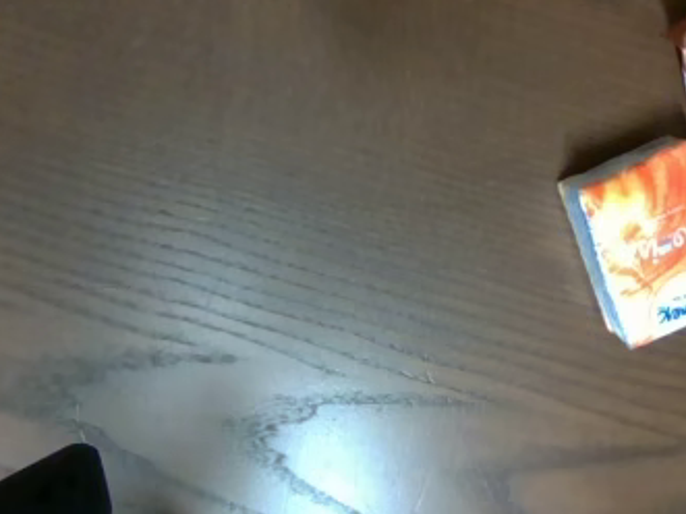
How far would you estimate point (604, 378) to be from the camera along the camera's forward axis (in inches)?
11.65

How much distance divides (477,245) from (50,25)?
186 mm

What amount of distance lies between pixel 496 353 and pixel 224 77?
162mm

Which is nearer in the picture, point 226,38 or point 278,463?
point 226,38

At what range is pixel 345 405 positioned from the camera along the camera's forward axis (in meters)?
0.300

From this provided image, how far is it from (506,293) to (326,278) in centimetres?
7.8

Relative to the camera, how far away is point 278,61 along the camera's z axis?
266 millimetres

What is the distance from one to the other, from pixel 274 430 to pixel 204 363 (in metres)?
0.043

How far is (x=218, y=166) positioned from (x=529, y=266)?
0.445 ft

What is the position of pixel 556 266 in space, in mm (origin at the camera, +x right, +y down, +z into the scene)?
(93, 4, 284)

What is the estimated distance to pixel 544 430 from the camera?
0.302 meters

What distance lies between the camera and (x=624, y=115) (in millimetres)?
268

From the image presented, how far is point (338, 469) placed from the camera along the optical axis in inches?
12.08

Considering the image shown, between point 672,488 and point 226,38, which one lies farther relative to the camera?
point 672,488

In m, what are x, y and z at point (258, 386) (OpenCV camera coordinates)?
(-0.035, 0.056, 0.298)

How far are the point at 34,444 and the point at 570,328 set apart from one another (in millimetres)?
237

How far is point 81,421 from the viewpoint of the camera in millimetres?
302

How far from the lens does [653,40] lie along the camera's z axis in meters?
0.261

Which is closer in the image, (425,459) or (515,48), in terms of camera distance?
(515,48)

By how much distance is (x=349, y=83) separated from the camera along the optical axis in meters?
0.267

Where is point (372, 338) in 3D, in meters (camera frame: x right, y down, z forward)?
(0.014, 0.035, 0.292)
